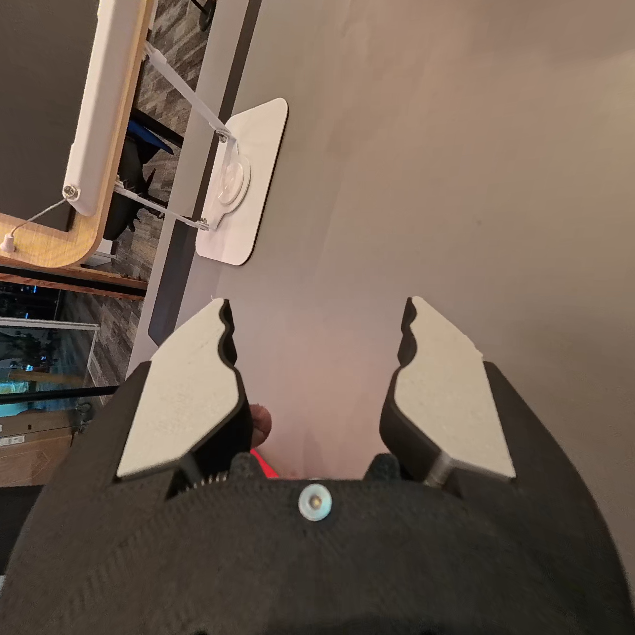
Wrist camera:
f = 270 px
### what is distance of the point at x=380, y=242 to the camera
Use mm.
Estimated at 238 millimetres.

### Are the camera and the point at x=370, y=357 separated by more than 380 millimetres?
No

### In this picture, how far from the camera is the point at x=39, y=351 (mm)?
4766 millimetres, roughly.

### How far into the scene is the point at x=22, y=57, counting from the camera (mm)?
Roughly 236 millimetres.

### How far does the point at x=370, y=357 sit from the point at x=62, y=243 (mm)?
I get 319 millimetres.

